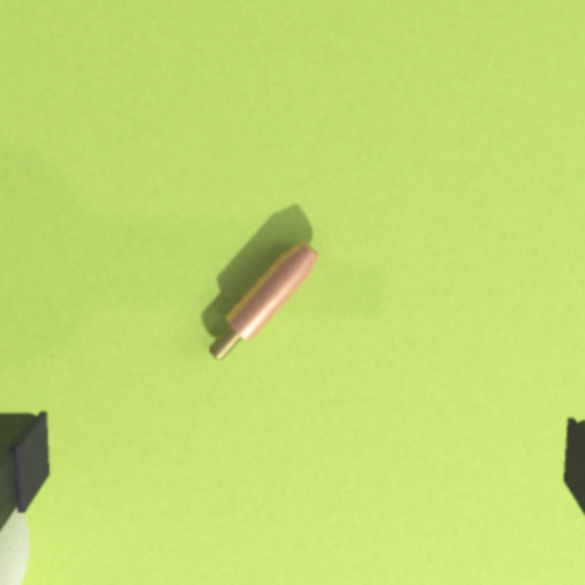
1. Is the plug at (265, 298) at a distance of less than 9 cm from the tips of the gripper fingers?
yes
